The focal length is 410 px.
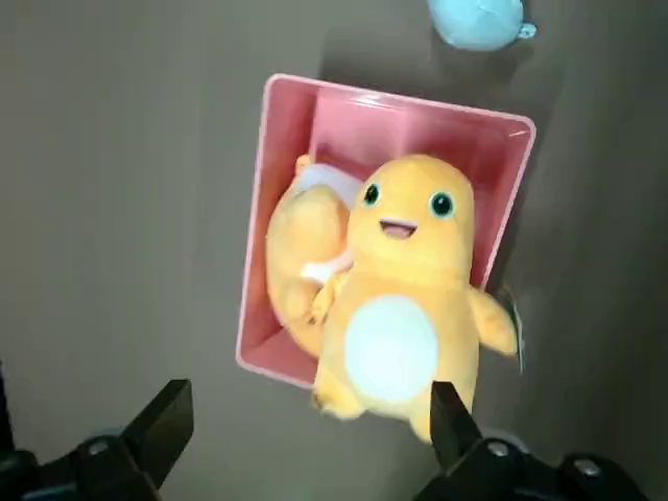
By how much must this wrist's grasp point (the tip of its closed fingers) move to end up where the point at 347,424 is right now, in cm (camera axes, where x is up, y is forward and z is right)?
(-19.1, 42.4, 2.4)

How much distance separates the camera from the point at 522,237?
44.9 cm

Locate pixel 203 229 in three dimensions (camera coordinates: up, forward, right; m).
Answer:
(0.037, 0.550, -0.180)

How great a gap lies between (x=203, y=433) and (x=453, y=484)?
674 mm

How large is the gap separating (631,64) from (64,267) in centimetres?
77.9

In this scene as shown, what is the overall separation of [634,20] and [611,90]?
0.060 metres

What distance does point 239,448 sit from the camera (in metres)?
0.646

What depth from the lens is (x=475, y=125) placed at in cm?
42.3

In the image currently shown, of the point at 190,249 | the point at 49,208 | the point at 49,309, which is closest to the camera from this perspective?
the point at 190,249

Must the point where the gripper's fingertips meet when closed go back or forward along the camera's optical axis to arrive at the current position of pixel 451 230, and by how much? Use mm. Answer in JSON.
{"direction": "forward", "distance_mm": 163}

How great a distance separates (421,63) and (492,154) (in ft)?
0.405

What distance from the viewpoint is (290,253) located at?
1.278ft

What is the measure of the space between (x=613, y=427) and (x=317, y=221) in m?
0.438

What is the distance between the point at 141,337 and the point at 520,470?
0.649 metres

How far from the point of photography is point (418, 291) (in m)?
0.328

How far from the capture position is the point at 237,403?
62.1 cm

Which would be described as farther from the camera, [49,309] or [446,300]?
[49,309]

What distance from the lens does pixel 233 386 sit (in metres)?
0.614

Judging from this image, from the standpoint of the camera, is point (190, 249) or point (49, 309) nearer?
point (190, 249)

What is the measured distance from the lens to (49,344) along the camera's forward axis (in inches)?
27.22

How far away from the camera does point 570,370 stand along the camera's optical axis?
1.560 ft

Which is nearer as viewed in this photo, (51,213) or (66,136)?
(66,136)

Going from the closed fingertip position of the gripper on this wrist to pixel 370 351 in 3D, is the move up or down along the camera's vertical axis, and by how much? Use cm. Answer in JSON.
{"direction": "down", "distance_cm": 2.7}

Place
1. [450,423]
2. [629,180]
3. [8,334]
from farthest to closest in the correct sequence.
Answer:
[8,334]
[629,180]
[450,423]

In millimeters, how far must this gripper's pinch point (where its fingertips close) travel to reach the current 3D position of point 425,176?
218

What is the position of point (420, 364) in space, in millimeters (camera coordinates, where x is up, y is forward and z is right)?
(-86, 322, 67)

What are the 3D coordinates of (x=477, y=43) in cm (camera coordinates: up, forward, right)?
(19.8, 37.4, 13.2)
